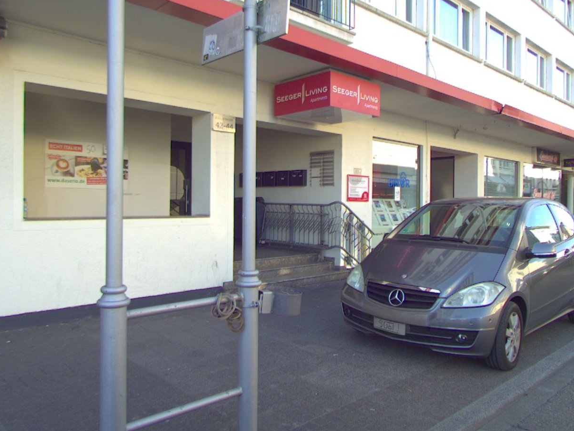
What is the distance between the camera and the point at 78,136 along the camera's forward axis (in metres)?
7.55

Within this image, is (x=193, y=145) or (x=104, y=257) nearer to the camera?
(x=104, y=257)

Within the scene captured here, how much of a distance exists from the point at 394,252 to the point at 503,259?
1.06m

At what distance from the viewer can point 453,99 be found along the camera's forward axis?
9105 mm

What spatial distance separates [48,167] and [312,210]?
4.95m

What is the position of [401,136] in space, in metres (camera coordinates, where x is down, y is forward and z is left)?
(-1.68, 10.42, -2.51)

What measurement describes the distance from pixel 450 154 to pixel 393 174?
2935 mm

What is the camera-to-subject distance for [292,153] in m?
10.1

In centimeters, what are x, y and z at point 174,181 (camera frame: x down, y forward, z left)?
(-63, 886, 215)

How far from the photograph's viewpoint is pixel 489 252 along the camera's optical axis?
4.61 metres

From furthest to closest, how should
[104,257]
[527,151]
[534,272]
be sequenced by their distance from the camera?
[527,151]
[104,257]
[534,272]

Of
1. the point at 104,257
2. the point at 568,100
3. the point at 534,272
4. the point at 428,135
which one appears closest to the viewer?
the point at 534,272

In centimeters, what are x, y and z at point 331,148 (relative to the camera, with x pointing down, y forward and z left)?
(-127, 925, -87)

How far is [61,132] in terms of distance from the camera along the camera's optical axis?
736 cm

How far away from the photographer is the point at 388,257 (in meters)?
5.06

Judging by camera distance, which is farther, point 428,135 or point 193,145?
point 428,135

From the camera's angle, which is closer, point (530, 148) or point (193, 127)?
point (193, 127)

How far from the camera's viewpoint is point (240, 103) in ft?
23.9

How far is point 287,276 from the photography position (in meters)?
8.00

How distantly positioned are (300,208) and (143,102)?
4.38 m

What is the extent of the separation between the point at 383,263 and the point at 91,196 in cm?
507

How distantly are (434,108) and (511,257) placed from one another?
20.3 ft

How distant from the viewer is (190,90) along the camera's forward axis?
6.65 metres
